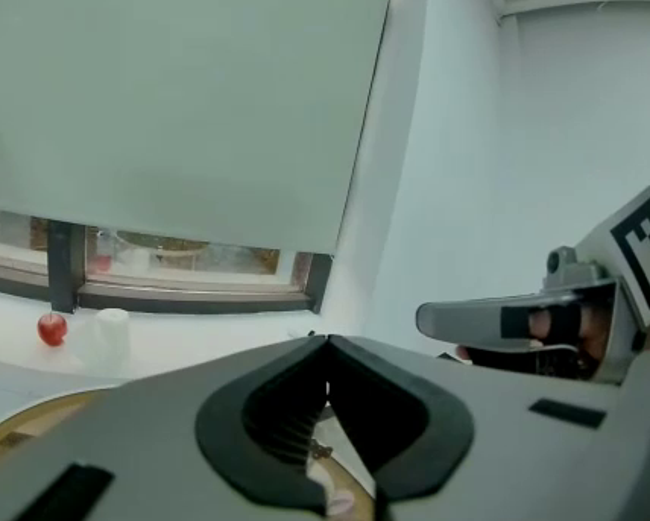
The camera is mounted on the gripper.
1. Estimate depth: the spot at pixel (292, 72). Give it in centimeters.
About 58.2 centimetres.
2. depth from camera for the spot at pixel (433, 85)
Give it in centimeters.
About 67.0 centimetres.
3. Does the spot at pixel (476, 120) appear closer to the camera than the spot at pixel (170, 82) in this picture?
No.
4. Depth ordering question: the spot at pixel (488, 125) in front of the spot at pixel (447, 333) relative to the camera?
No.
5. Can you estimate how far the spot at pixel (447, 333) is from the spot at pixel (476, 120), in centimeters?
About 128.8 centimetres.
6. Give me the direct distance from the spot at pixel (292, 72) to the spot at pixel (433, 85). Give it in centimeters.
About 53.8 centimetres.
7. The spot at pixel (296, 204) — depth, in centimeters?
About 75.0 centimetres.
